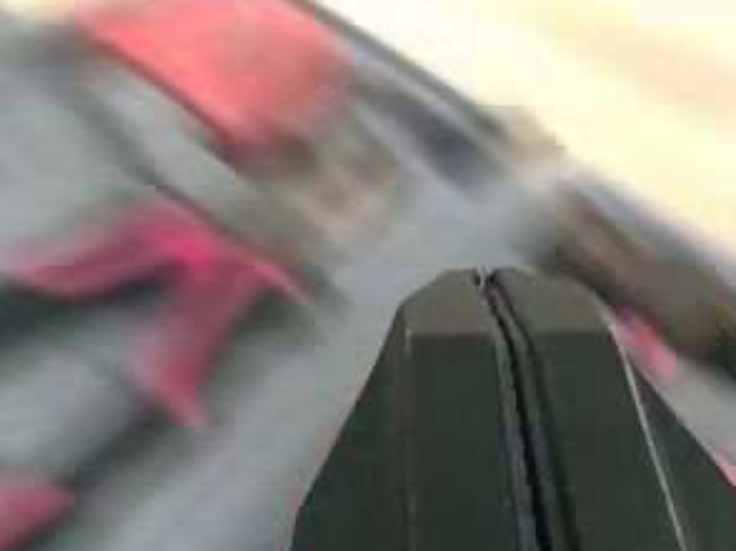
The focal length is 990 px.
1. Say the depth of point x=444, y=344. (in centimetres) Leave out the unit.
8
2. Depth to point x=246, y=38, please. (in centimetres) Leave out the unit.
26
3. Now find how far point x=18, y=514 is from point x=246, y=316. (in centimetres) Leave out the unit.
6
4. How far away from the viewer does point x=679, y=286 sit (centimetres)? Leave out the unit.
24
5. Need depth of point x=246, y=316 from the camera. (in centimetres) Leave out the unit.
20
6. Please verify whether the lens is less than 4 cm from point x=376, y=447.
No
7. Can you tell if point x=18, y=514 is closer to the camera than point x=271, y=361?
Yes
